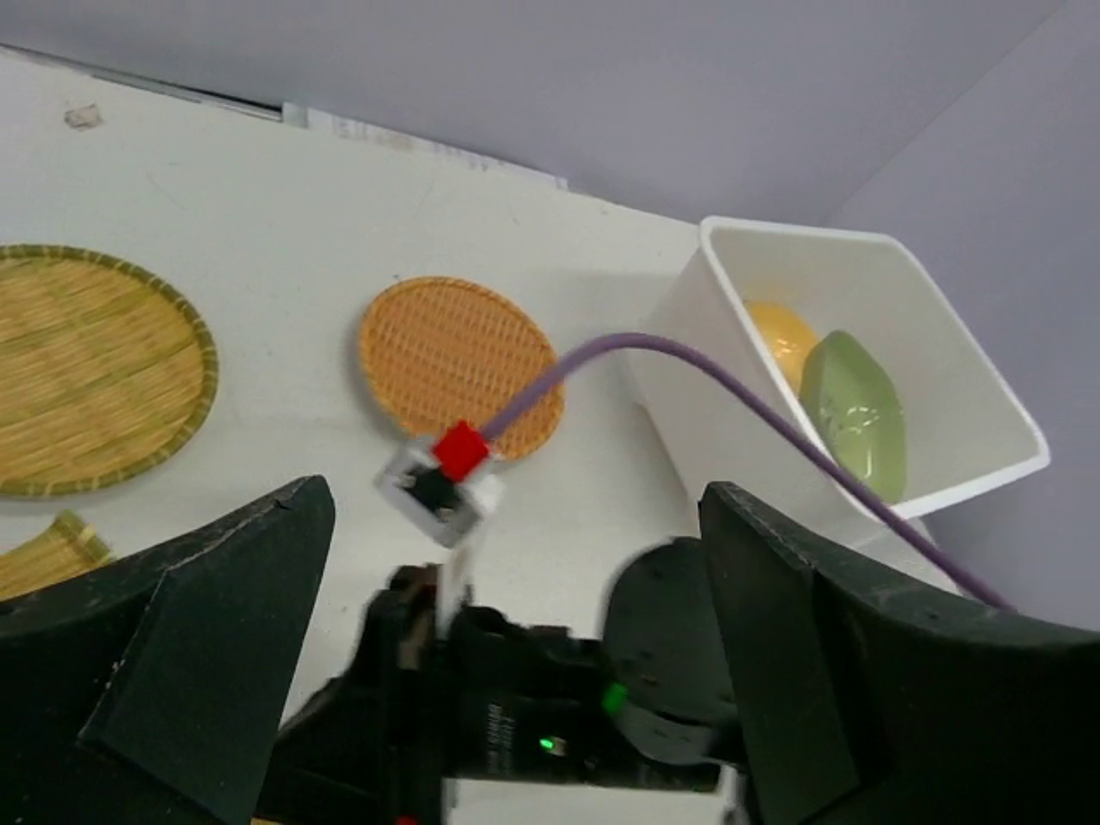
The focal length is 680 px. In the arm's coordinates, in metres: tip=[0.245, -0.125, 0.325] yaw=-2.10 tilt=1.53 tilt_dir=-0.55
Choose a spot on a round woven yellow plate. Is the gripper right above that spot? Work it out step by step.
Round woven yellow plate: pixel (109, 360)
Spot straight below the gripper: (261, 743)
Gap right in the image ≈ -0.147 m
Gap up in the image ≈ 0.207 m
Image right, in the arm's axes = (cos(yaw), sin(yaw)) = (cos(-2.10), sin(-2.10)) = (-0.505, -0.863)
Image up, in the arm's axes = (-sin(yaw), cos(yaw)) = (0.863, -0.505)
Move = gap right × image right + gap up × image up = -0.147 × (-0.505, -0.863) + 0.207 × (0.863, -0.505) = (0.253, 0.022) m
Goal = tip + move = (0.245, -0.125) + (0.253, 0.022) = (0.498, -0.103) m
Distance to move = √(0.253² + 0.022²) = 0.254 m
Lined up (within 0.02 m)? 0.254 ≥ 0.02, so no
